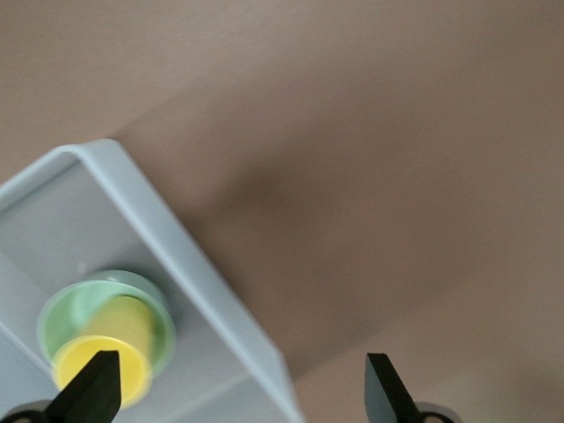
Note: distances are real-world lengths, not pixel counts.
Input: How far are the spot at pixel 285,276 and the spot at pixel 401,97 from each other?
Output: Estimated: 215 millimetres.
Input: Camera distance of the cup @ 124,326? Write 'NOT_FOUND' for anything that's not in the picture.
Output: Estimated at 360 millimetres.
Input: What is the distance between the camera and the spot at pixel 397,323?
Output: I'd say 479 millimetres.
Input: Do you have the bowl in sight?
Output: yes
